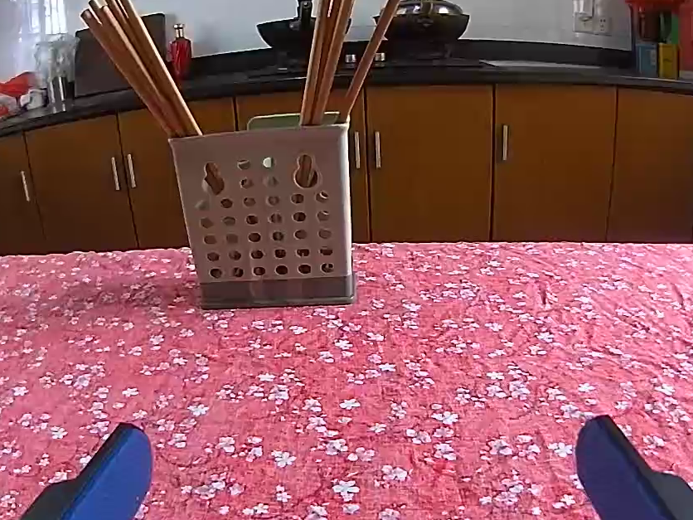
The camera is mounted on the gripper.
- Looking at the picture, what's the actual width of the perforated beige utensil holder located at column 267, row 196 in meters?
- The estimated width of the perforated beige utensil holder located at column 267, row 196 is 0.127 meters.
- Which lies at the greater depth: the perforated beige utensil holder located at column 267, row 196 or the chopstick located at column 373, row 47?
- Of the two, the perforated beige utensil holder located at column 267, row 196 and the chopstick located at column 373, row 47, the farther is the perforated beige utensil holder.
